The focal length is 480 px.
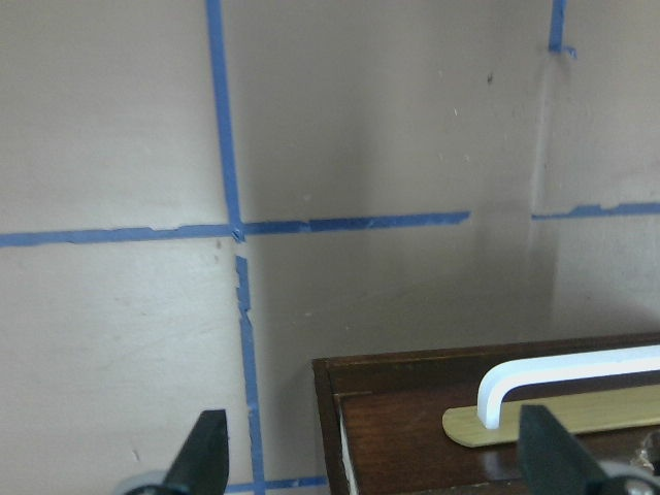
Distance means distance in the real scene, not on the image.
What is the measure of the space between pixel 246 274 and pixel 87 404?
0.173 metres

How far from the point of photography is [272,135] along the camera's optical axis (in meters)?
0.348

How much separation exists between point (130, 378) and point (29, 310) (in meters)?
0.093

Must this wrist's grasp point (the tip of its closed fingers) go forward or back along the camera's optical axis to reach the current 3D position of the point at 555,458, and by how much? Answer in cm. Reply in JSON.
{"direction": "back", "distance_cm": 3.9}

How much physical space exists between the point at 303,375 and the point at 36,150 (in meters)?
0.264

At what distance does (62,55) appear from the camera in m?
0.319

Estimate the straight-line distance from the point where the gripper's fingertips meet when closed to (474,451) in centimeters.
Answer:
12.9

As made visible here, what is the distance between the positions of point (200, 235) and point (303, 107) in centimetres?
12.3

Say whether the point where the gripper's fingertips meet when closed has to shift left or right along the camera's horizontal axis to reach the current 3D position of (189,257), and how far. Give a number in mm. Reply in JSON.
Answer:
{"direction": "left", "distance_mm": 122}

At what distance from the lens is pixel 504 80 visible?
1.164ft

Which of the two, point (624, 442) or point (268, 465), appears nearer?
point (624, 442)

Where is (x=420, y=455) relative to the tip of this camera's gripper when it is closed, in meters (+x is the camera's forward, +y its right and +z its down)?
(0.098, 0.035, 0.054)

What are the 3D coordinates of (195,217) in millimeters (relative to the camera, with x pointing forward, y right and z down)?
(359, -103, -24)

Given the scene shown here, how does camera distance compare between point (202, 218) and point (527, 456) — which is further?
point (202, 218)

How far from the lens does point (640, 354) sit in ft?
0.873

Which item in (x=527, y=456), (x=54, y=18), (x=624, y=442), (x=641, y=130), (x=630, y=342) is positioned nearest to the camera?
(x=527, y=456)

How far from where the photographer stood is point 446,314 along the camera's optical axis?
15.90 inches

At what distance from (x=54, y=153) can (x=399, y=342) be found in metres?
0.301

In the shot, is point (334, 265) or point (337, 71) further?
point (334, 265)

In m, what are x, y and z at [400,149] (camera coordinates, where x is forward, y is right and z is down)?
(0.361, 0.051, -0.076)

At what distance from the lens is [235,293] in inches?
14.92

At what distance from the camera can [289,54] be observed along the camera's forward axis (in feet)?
1.094

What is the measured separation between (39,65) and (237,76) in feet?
0.429

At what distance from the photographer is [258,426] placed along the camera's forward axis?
41.5 centimetres

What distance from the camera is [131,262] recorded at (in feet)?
1.191

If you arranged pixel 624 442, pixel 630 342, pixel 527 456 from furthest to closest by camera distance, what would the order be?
pixel 630 342, pixel 624 442, pixel 527 456

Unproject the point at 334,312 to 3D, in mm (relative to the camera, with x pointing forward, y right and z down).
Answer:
(393, 2, 52)
